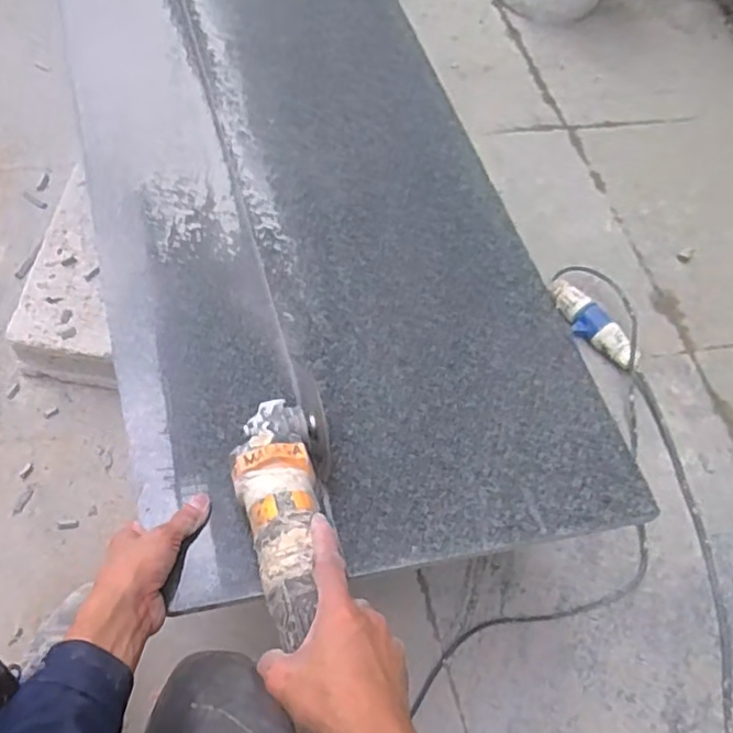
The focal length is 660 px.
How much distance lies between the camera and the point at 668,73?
185.1 cm

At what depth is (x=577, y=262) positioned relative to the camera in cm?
139.1

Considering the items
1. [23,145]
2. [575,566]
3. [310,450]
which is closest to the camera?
[310,450]

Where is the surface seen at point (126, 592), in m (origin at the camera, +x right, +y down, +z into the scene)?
(-0.187, 0.177, 0.474)

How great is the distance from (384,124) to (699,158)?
40.01 inches

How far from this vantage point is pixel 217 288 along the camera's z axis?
75.0 centimetres

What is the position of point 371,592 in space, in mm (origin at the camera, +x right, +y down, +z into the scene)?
(6, 325, 906)

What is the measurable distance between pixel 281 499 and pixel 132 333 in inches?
11.21

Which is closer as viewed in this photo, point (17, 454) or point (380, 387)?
point (380, 387)

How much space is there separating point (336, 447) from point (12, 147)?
1.10 m

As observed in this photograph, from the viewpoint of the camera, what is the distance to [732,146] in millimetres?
1728

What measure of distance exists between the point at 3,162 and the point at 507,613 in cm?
126.2

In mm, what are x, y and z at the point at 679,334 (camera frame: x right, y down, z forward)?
(574, -42, 1345)

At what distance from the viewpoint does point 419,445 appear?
0.68 m

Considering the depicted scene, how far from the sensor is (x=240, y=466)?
54.9 cm

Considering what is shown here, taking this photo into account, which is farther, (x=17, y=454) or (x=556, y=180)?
(x=556, y=180)

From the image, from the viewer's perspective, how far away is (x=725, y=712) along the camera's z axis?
3.021ft

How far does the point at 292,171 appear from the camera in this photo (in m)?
0.88

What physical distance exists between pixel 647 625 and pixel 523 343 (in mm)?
518

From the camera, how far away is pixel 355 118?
0.95 meters

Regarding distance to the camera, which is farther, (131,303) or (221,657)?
(131,303)

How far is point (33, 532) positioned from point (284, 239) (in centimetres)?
55.4

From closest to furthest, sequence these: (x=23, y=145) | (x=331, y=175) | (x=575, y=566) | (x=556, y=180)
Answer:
(x=331, y=175), (x=575, y=566), (x=23, y=145), (x=556, y=180)
